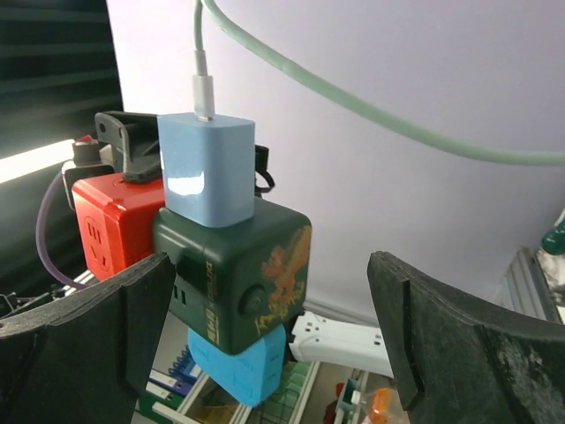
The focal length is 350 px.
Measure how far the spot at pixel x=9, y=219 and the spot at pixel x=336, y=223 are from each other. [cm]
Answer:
259.4 centimeters
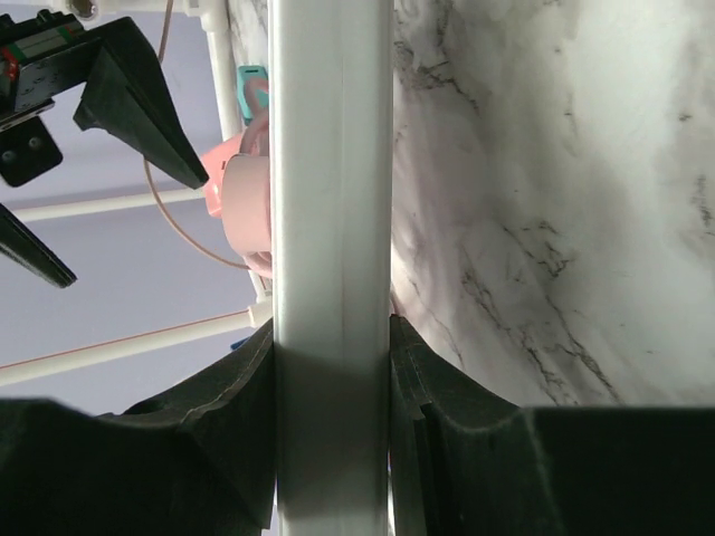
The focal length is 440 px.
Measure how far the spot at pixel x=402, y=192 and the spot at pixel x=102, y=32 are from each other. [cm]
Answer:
16.3 centimeters
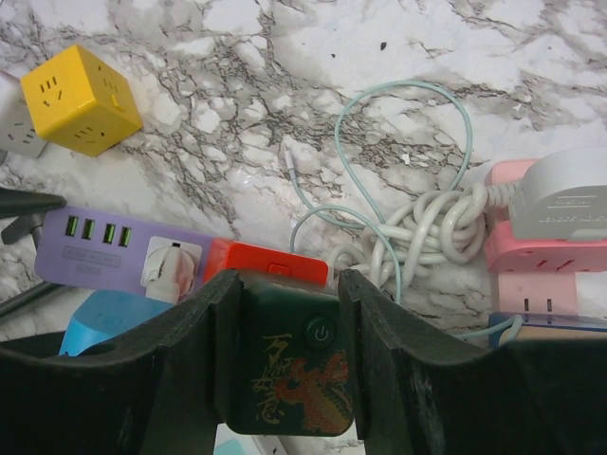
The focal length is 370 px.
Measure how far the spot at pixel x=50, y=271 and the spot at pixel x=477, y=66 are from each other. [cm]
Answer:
32.4 centimeters
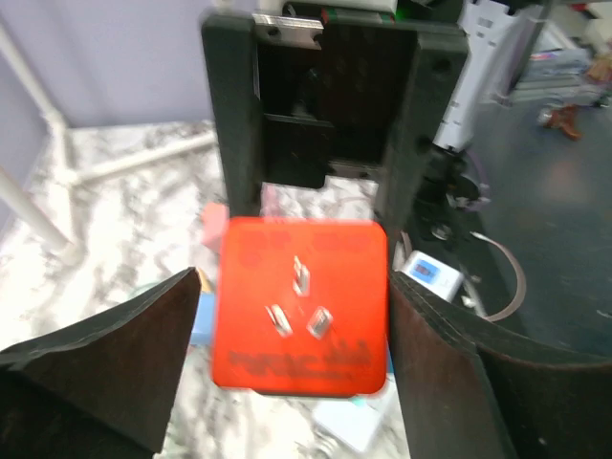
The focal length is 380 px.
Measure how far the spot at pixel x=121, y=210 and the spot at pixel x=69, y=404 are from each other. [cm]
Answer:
70.9 centimeters
